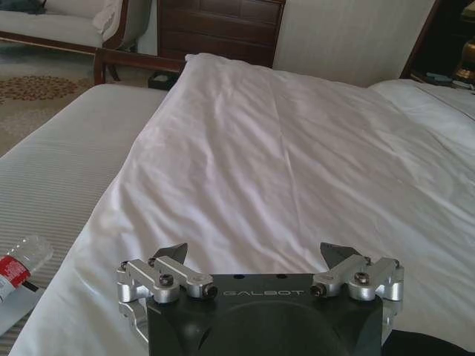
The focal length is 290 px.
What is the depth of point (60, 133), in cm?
103.2
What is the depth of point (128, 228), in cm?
49.0
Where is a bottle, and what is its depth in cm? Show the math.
Position in the image: (22, 261)
Edge pixels: (6, 253), (28, 277)
Size in the image = sqrt((28 - 6)^2 + (277 - 253)^2) = 33 px
Physical size: about 6.0 cm
Depth = focal length * physical size / size in the image = 290 * 6.0 / 33 = 52.7 cm
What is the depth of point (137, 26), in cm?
274.7
